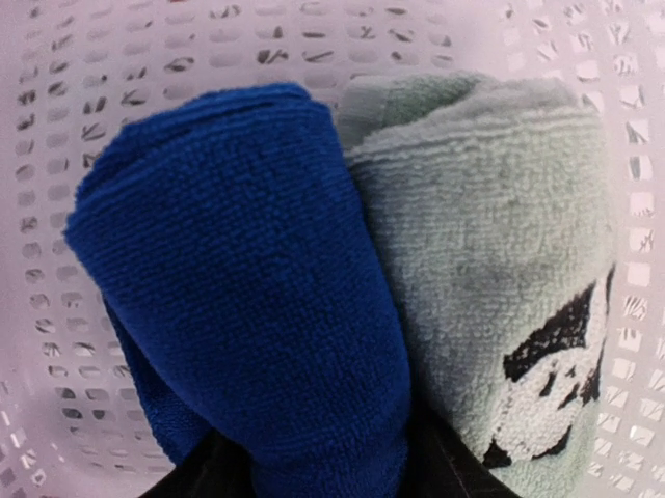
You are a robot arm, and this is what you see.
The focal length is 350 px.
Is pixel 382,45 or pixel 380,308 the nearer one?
Pixel 380,308 sits closer.
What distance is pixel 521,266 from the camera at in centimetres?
Around 6.4 centimeters.
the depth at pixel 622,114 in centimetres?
The camera is 14.6 centimeters from pixel 622,114.
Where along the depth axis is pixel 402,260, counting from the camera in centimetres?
7.3 centimeters or so.
